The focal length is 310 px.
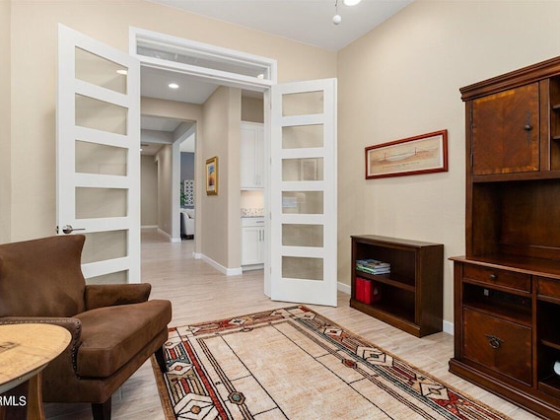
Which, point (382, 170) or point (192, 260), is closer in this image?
point (382, 170)

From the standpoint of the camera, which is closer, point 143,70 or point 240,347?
point 240,347

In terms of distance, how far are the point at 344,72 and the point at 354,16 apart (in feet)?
2.52

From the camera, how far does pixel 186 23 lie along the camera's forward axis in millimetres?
3163

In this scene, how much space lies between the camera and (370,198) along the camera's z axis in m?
3.58

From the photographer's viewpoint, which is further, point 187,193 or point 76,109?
point 187,193

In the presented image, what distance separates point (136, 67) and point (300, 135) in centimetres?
178

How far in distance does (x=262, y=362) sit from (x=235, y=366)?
198 mm

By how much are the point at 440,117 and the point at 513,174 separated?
106 centimetres

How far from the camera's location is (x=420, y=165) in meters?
3.00

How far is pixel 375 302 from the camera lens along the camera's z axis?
10.9 ft

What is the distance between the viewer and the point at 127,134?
2668 millimetres

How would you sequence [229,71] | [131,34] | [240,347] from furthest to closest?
[229,71] > [131,34] > [240,347]

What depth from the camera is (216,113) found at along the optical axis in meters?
5.38

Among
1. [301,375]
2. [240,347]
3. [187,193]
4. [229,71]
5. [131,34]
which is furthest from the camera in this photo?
[187,193]

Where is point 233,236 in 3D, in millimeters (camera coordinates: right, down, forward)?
(-741, 411, 4856)

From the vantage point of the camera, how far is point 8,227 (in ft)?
7.65

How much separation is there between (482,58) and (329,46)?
196 centimetres

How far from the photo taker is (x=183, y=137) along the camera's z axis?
7799 mm

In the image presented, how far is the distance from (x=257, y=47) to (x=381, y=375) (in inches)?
136

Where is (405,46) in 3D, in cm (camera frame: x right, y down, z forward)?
(126, -164, 316)

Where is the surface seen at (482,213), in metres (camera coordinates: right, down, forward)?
(1.43, 0.02, 2.24)

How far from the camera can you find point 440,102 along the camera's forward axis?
2831 mm
